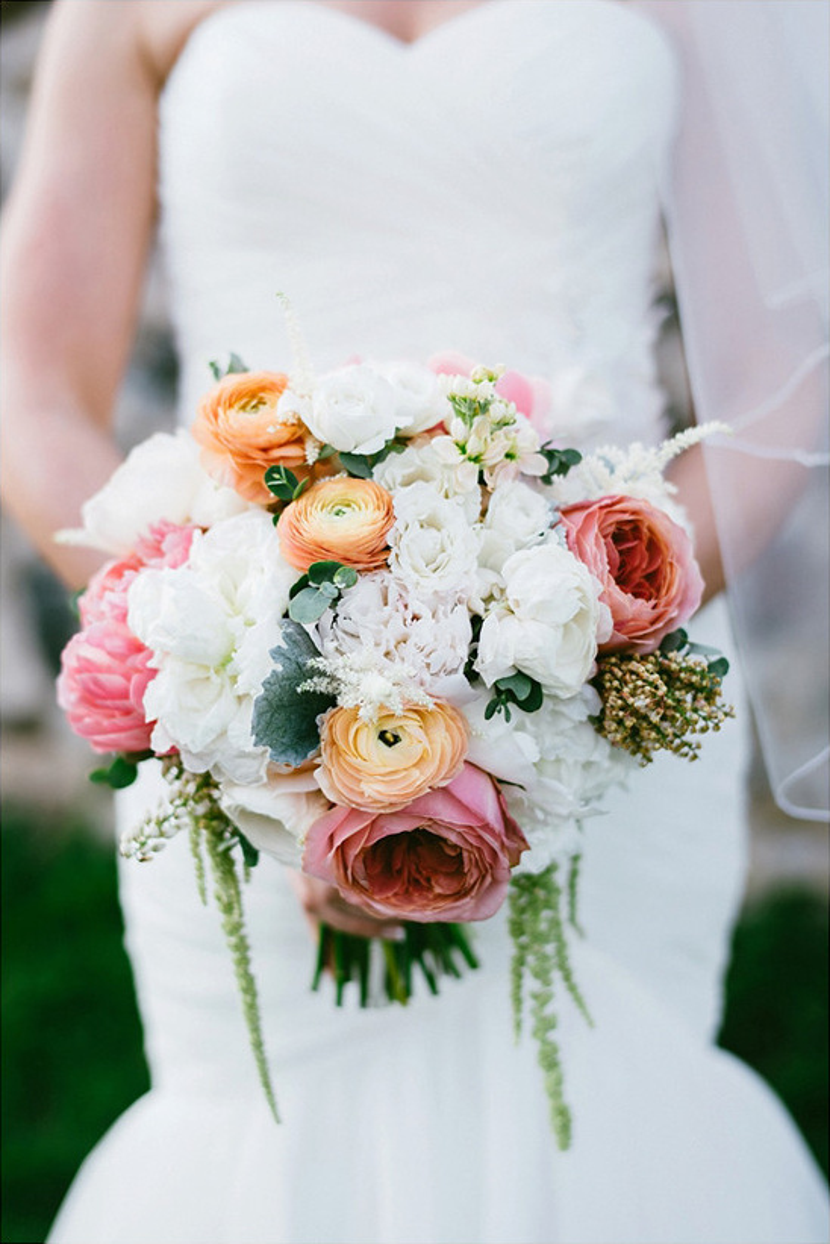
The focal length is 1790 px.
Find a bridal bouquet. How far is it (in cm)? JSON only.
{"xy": [393, 653], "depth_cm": 82.7}
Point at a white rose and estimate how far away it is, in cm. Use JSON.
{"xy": [153, 496], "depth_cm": 91.8}
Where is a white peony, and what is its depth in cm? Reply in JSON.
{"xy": [212, 643], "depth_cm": 83.2}
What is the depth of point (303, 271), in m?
1.15
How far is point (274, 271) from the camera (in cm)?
115.1
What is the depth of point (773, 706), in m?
1.08
